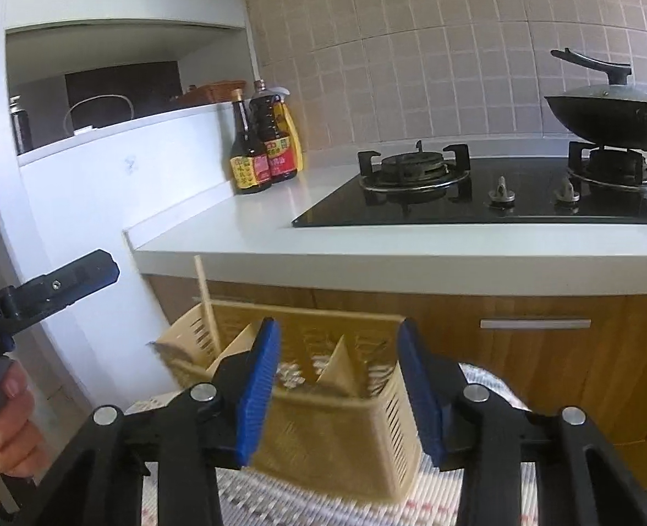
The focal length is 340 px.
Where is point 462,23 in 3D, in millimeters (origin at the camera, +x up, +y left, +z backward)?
(606, -349, -651)

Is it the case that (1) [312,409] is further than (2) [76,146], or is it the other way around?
(2) [76,146]

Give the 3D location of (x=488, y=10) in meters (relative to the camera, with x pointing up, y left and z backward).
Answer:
(0.634, -0.409, -0.603)

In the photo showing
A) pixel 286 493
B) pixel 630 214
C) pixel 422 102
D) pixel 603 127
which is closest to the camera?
pixel 286 493

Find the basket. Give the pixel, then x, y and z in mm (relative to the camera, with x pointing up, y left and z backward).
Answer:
(342, 412), at (-76, -9, -162)

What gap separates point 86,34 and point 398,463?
0.91 meters

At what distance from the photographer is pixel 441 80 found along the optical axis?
753 mm

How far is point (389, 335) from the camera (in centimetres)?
21.4

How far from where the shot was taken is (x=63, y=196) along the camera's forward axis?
0.47 m

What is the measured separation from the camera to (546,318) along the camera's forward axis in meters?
0.34

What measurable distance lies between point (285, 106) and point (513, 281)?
0.87 meters

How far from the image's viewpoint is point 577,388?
0.36 meters

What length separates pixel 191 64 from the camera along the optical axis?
99.7 cm

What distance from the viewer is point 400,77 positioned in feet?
2.60

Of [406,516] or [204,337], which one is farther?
[204,337]

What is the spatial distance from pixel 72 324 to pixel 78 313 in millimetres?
25

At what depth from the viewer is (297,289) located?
46.3 centimetres

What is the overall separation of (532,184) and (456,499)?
494 millimetres
